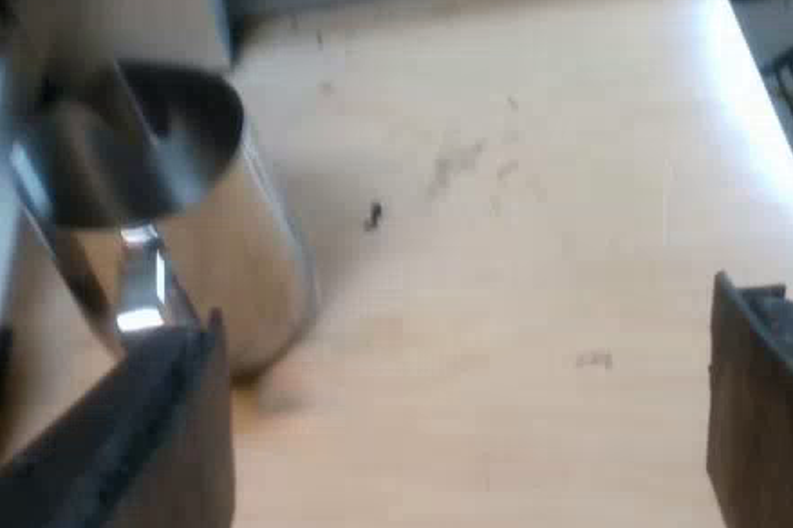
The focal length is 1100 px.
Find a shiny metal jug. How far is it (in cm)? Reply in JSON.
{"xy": [136, 235], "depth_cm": 31.7}
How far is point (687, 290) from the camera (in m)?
0.392
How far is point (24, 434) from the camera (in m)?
0.380
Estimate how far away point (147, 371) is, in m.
0.100
